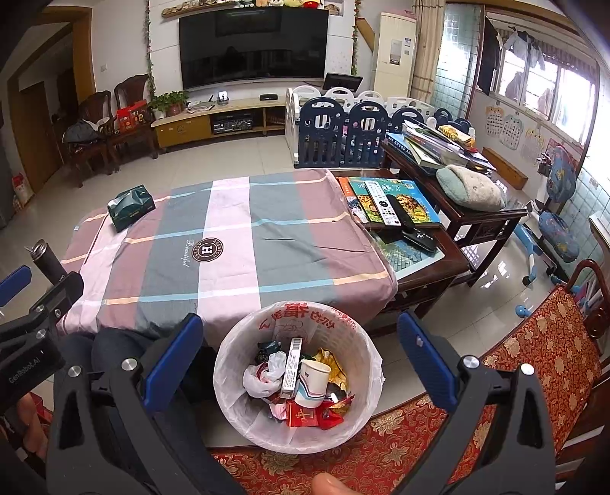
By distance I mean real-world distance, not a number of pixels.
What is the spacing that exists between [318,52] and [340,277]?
279.0cm

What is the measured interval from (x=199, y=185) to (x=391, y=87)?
256.4cm

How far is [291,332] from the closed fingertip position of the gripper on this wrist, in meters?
0.37

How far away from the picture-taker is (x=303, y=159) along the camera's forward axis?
1779 millimetres

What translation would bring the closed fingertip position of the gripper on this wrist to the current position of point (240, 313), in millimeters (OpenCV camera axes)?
(-119, 90, 297)

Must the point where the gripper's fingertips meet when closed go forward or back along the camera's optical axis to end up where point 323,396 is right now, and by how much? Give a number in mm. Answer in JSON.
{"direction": "forward", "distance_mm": 225}

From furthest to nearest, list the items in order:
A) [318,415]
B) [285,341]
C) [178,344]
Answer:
[285,341] → [318,415] → [178,344]

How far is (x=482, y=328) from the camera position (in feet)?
2.79

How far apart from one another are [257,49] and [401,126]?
1.78 meters

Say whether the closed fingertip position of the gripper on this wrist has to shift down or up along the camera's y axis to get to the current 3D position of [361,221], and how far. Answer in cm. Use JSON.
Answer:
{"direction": "up", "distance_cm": 10.5}

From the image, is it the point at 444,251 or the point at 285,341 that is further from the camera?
the point at 444,251

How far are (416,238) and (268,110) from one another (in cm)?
224.9

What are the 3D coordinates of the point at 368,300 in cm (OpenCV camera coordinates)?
(14.0, 11.3, 47.0)

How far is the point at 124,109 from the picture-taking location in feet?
5.16

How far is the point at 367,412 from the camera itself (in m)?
0.29

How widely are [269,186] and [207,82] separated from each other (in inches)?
91.10

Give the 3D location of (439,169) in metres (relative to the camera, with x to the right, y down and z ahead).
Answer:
(0.451, -0.256, 0.648)

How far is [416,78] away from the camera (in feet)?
6.79

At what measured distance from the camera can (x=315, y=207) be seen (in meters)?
0.67

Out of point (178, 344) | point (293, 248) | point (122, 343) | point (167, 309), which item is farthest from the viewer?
point (293, 248)

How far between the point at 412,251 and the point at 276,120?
2279 mm

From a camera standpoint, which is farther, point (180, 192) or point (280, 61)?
point (280, 61)

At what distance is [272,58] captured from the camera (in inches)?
78.38

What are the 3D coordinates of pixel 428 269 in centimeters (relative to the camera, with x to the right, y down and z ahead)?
(31.4, 5.6, 52.3)

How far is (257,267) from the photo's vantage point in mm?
506

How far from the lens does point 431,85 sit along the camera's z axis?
2022 millimetres

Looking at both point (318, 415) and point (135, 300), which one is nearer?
point (318, 415)
